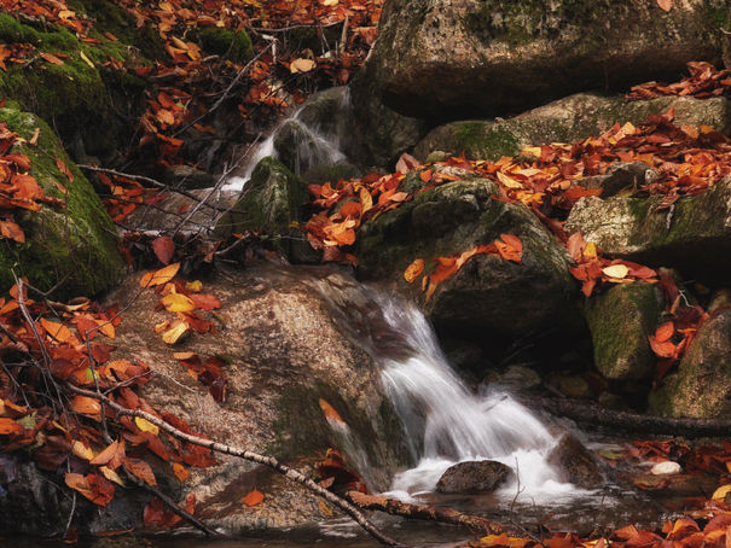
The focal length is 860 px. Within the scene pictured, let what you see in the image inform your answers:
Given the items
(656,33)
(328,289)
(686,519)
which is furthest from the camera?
(656,33)

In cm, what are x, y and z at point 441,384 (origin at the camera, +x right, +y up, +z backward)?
(47, -69, -530)

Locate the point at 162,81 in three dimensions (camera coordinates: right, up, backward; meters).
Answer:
(-1.86, 1.76, -7.84)

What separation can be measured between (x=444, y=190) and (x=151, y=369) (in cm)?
239

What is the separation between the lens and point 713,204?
5.10 meters

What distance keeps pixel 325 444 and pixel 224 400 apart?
57cm

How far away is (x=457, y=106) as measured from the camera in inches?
285

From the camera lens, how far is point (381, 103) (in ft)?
24.6

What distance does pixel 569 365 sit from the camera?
5699mm

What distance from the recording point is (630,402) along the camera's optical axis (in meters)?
5.32

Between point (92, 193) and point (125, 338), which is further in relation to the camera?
point (92, 193)

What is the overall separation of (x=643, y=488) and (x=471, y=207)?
83.3 inches

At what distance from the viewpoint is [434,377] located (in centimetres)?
532

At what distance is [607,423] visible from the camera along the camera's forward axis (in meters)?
4.98

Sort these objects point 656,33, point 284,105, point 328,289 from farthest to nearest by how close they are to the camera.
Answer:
point 284,105 → point 656,33 → point 328,289

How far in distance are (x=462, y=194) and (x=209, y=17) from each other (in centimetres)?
434

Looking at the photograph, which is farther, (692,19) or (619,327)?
(692,19)

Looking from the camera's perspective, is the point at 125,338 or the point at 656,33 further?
the point at 656,33

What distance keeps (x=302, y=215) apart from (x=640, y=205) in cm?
249

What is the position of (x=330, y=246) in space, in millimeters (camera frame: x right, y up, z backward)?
(-249, 194, -6107)

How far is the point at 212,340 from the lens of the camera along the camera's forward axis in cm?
483

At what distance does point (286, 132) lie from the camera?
760cm

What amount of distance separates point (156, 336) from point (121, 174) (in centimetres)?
215
